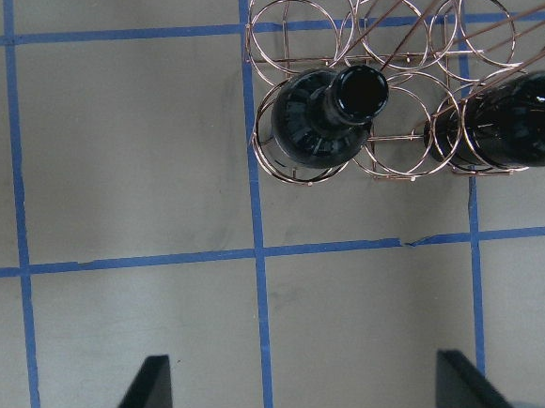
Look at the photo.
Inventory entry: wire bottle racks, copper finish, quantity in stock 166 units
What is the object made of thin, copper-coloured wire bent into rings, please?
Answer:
A wire bottle rack.
Checking: how far is the basket near [408, 32] from my camera right now? Use a full sentence.
Answer:
Measured from the camera, the basket near [408, 32] is 0.468 m away.
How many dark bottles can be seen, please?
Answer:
Two.
Is the spot at pixel [481, 264] more distant from the camera than 1 m? (Y/N)
Answer:
N.
How far does the camera sit from the spot at pixel [398, 208]? Use a full sentence.
Answer:
From the look of it, the spot at pixel [398, 208] is 0.474 m from the camera.
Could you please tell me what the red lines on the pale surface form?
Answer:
The lines are blue, forming a grid.
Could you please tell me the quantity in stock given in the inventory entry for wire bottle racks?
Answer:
The inventory entry gives a quantity of 166 units in stock.
